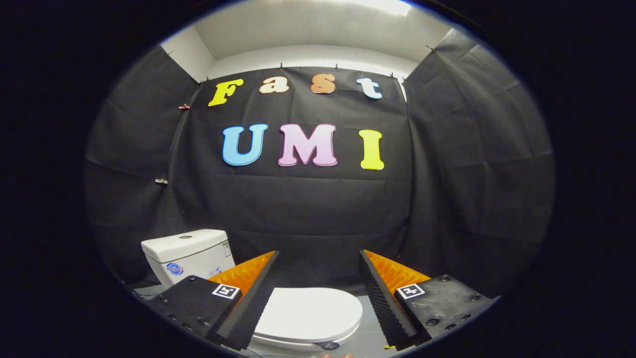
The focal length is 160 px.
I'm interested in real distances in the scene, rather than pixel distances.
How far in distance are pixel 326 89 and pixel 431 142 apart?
867mm

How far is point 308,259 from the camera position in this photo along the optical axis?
88.7cm

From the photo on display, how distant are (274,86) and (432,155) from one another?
4.202ft

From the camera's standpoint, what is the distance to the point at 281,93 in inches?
39.77

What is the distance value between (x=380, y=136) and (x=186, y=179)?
4.698 feet

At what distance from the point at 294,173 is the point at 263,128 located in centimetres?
42.0

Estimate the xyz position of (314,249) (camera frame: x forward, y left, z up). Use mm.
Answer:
(895, 46, -431)

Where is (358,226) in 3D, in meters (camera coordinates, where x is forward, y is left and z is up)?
(0.930, -0.218, -0.280)

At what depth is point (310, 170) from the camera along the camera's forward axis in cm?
94.0

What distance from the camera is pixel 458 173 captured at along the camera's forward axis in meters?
0.619

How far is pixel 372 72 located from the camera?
43.18 inches

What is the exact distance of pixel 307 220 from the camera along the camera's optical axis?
35.65 inches

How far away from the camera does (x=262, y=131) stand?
95.4 centimetres

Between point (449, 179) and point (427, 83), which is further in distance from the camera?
point (427, 83)

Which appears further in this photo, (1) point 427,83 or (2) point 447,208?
(1) point 427,83

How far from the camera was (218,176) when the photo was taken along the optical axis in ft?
2.946

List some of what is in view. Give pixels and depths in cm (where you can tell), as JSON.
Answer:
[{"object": "tank", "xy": [186, 254]}, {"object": "lid", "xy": [310, 313]}, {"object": "cloth wall", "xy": [318, 218], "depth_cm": 91.1}]

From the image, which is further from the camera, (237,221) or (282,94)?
(282,94)
